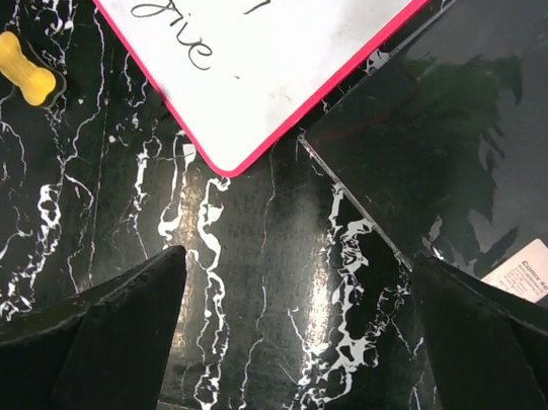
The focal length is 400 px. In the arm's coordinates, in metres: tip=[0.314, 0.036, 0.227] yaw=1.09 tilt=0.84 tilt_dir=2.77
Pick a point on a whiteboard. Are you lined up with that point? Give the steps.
Whiteboard: pixel (244, 41)
Where the gripper would land if lowered vertically: (326, 216)
Offset right in the picture ~ -0.052 m
Offset up in the picture ~ 0.131 m
Picture right, in the arm's axes = (cos(yaw), sin(yaw)) = (cos(1.09), sin(1.09)) = (0.462, 0.887)
Picture up, in the arm's axes = (-sin(yaw), cos(yaw)) = (-0.887, 0.462)
Move = offset right * picture right + offset up * picture up = -0.052 * (0.462, 0.887) + 0.131 * (-0.887, 0.462) = (-0.140, 0.014) m
New position = tip + move = (0.314, 0.036) + (-0.140, 0.014) = (0.174, 0.050) m
Length of the move = sqrt((-0.140)**2 + 0.014**2) = 0.141 m
Lined up (within 0.02 m)? 0.141 >= 0.02, so no
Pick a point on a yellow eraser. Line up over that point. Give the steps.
Yellow eraser: pixel (5, 58)
Where the gripper would land if lowered vertically: (326, 216)
Offset right in the picture ~ -0.300 m
Offset up in the picture ~ 0.151 m
Picture right, in the arm's axes = (cos(yaw), sin(yaw)) = (cos(1.09), sin(1.09)) = (0.462, 0.887)
Picture up, in the arm's axes = (-sin(yaw), cos(yaw)) = (-0.887, 0.462)
Move = offset right * picture right + offset up * picture up = -0.300 * (0.462, 0.887) + 0.151 * (-0.887, 0.462) = (-0.273, -0.196) m
New position = tip + move = (0.314, 0.036) + (-0.273, -0.196) = (0.041, -0.160) m
Length of the move = sqrt((-0.273)**2 + (-0.196)**2) = 0.336 m
Lined up before moving (within 0.02 m)? 0.336 >= 0.02, so no
